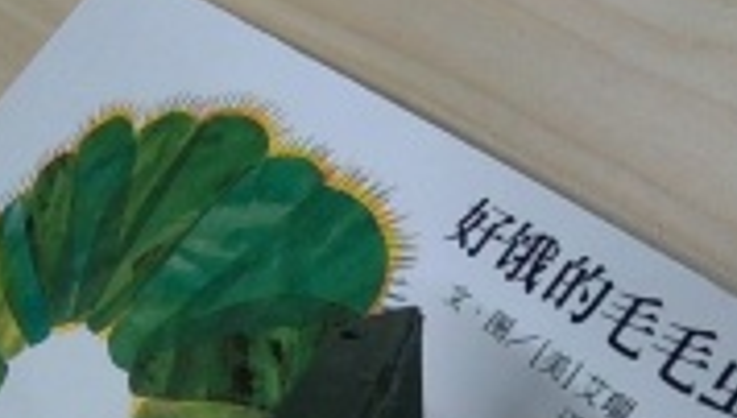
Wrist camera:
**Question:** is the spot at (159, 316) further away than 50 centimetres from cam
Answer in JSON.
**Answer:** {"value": false}

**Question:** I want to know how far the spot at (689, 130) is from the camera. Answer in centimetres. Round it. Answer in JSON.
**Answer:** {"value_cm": 16}

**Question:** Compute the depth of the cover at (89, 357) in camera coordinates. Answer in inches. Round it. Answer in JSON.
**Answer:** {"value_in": 8}

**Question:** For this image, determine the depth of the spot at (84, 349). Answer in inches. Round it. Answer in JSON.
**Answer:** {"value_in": 8}

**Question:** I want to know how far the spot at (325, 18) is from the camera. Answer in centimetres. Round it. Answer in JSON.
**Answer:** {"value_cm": 21}

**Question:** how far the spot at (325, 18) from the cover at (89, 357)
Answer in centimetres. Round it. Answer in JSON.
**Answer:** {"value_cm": 9}

